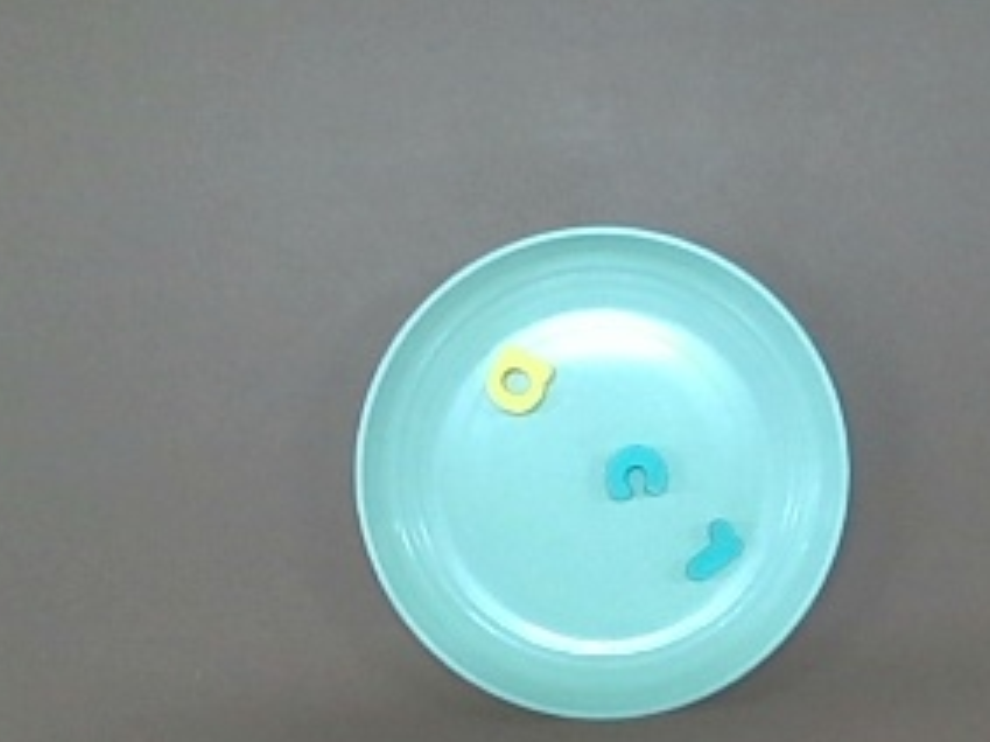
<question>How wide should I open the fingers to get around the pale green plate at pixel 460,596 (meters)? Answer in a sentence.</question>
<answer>The real width of the pale green plate at pixel 460,596 is roughly 0.198 meters.</answer>
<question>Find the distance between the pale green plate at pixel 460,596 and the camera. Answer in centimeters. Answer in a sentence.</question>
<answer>The estimated depth of the pale green plate at pixel 460,596 from the camera is 56.2 centimeters.</answer>
